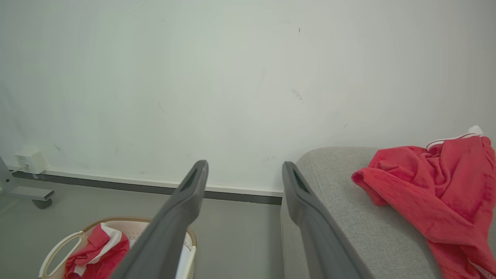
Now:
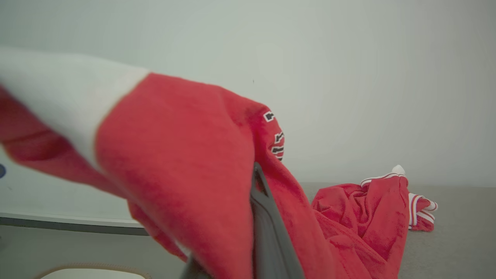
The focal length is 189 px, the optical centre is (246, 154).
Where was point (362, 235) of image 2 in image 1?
[440, 197]
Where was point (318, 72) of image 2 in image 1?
[379, 17]
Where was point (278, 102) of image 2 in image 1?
[327, 55]
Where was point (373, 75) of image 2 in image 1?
[445, 22]
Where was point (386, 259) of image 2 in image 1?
[473, 223]
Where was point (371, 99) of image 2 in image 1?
[438, 52]
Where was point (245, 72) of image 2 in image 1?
[291, 18]
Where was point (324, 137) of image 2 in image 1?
[377, 98]
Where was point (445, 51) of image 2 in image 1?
out of view
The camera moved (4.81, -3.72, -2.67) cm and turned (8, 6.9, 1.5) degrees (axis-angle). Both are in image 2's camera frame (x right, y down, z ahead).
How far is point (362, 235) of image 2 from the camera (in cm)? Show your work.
Match in image 1: (440, 197)
Lens distortion: too large to triangulate
Estimated depth ~ 27.4 cm
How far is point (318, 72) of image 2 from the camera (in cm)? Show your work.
Match in image 1: (379, 17)
Lens distortion: too large to triangulate
Estimated depth ~ 53.8 cm
